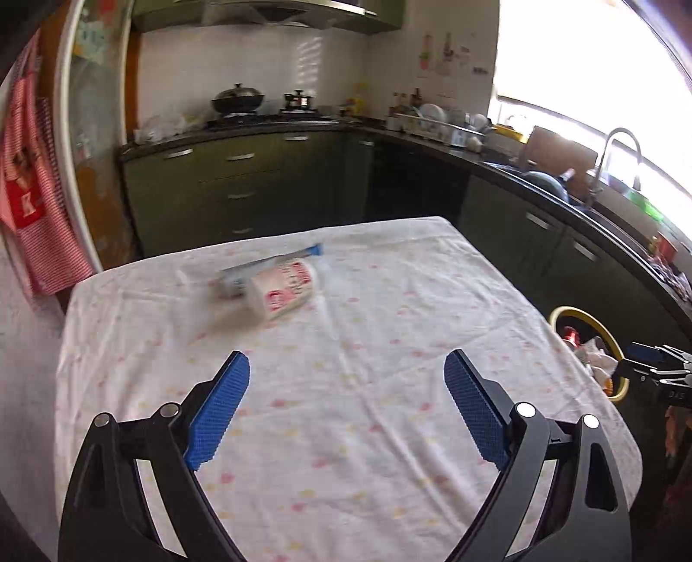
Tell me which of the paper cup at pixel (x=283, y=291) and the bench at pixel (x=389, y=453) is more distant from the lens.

The paper cup.

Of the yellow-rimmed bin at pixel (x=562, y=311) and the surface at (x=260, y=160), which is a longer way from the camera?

The surface at (x=260, y=160).

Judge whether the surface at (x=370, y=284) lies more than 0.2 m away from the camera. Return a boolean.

True

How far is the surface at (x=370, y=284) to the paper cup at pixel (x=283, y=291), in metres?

Approximately 0.117 m.

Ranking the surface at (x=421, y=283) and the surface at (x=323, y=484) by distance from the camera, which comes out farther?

The surface at (x=421, y=283).

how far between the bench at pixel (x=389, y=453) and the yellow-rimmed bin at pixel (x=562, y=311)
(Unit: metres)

Approximately 0.456 m.

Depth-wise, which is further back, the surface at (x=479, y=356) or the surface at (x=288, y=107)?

The surface at (x=288, y=107).

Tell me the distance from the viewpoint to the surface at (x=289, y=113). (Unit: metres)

Approximately 1.387 m.

